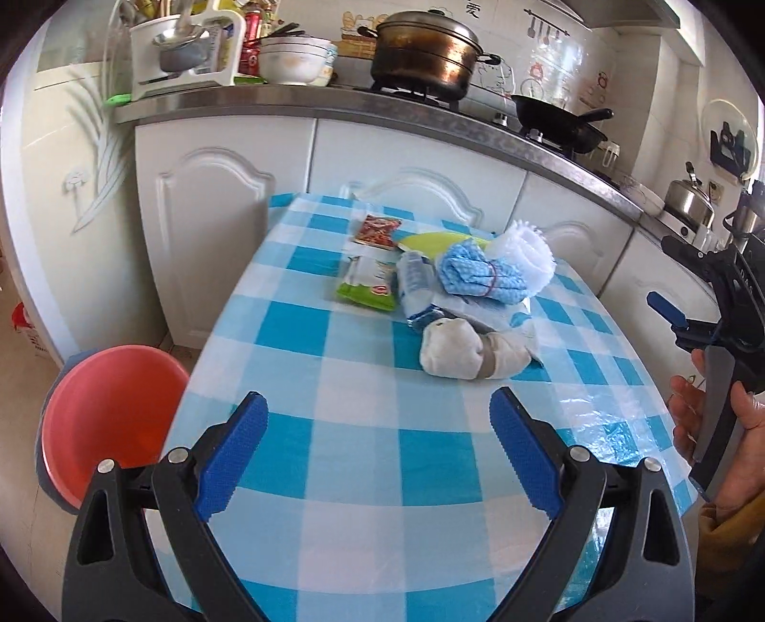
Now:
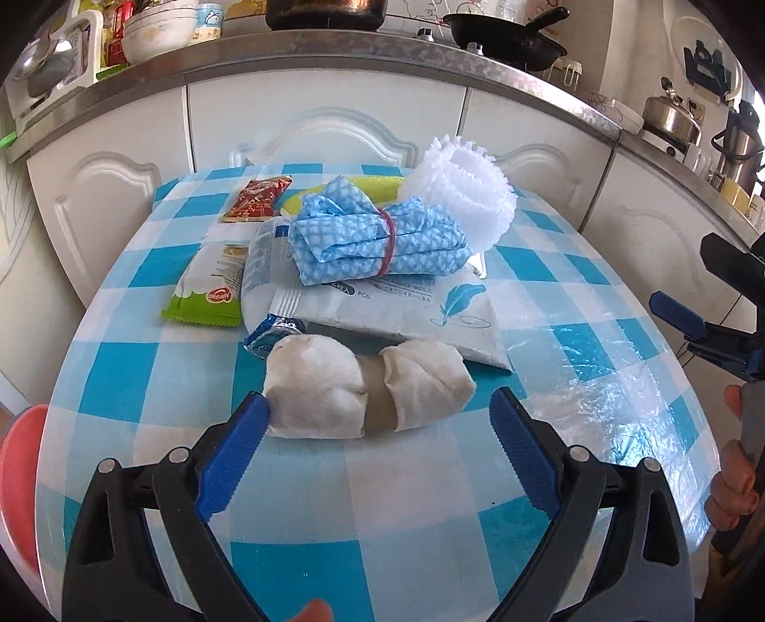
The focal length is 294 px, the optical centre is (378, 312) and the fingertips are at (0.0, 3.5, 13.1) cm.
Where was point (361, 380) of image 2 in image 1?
[481, 346]
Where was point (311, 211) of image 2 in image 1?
[456, 254]
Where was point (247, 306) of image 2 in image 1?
[410, 299]
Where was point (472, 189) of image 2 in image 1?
[532, 256]
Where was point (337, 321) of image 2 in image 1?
[464, 316]
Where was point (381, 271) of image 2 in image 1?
[486, 294]
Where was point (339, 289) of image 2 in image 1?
[462, 299]
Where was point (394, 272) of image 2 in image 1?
[490, 296]
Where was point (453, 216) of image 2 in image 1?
[523, 272]
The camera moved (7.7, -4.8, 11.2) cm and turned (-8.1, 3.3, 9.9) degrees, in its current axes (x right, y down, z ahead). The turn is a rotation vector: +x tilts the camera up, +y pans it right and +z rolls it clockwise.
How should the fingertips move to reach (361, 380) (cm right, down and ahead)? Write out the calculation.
Match in image 1: (481, 346)
Lens distortion: too large to triangulate
Estimated depth: about 11.8 cm
Right of the camera = (x - centre x) * depth / focal length = (361 - 378) * 11.8 / 294 = -0.7 cm
Down from the camera = (y - centre y) * depth / focal length = (380 - 312) * 11.8 / 294 = 2.7 cm
From the fingertips = (right, down, depth) - fingertips = (-0.7, 2.7, 11.8) - (0.0, 3.5, 13.1) = (-0.7, -0.8, -1.3) cm
Is that point where the fingertips would close? maybe
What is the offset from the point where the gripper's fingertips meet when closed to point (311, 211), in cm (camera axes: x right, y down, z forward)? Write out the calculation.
Match in image 1: (456, 254)
Lens distortion: too large to triangulate
Estimated depth: about 13.7 cm
Right of the camera: about -3.3 cm
Down from the camera: about -5.0 cm
From the fingertips = (right, down, depth) - fingertips = (-3.3, -5.0, 13.7) - (0.0, 3.5, 13.1) = (-3.3, -8.5, 0.6) cm
Is that point where the fingertips would close? no
